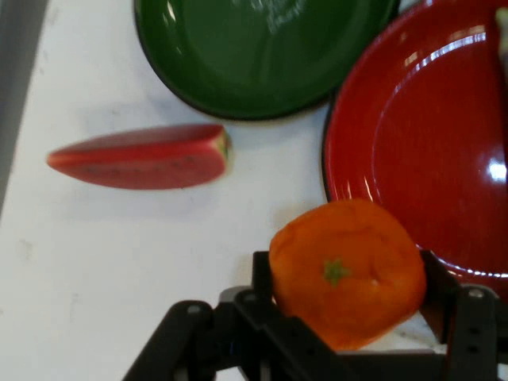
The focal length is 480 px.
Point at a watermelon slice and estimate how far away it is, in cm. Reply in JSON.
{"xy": [142, 156], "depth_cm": 36.4}
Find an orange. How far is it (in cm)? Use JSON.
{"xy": [347, 274], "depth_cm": 15.1}
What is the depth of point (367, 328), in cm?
15.0
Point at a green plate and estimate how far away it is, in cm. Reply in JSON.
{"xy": [230, 64], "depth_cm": 41.5}
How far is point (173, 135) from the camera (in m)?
0.38
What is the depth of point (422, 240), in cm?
36.4
